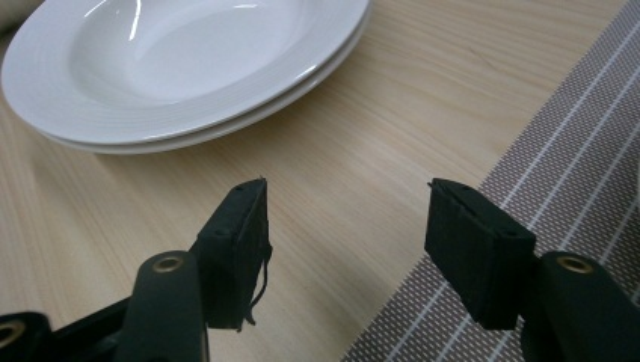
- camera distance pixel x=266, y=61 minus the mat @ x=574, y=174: 5.8cm
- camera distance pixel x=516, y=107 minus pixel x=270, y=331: 4.1cm
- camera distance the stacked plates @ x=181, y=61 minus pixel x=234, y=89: 6.1cm
